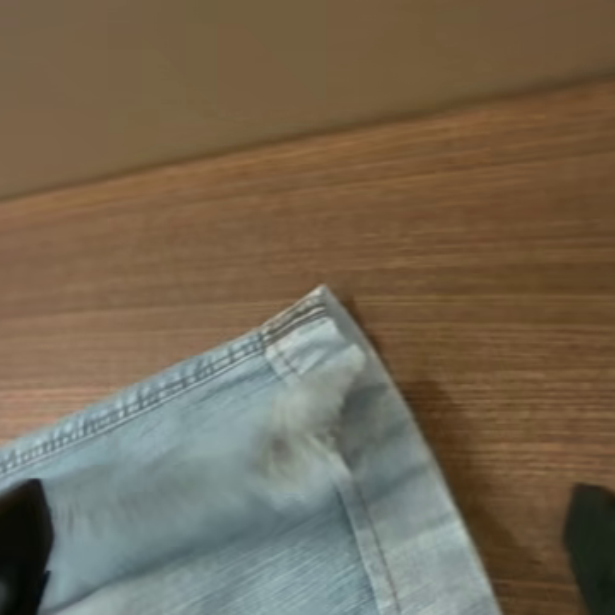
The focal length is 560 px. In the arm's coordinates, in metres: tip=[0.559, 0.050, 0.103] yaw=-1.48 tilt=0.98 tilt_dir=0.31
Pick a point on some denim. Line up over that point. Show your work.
Denim: pixel (248, 496)
Spot straight below the gripper: (423, 566)
Error right in the picture ≈ -0.068 m
Error up in the picture ≈ 0.027 m
Picture right, in the arm's axes = (cos(yaw), sin(yaw)) = (cos(-1.48), sin(-1.48)) = (0.091, -0.996)
Picture up, in the arm's axes = (-sin(yaw), cos(yaw)) = (0.996, 0.091)
Move = error right × picture right + error up × picture up = -0.068 × (0.091, -0.996) + 0.027 × (0.996, 0.091) = (0.021, 0.070) m
Target = tip + move = (0.559, 0.050) + (0.021, 0.070) = (0.580, 0.120) m
Distance to move = √(0.021² + 0.070²) = 0.073 m
Lined up to begin with (within 0.02 m)? 0.073 ≥ 0.02, so no
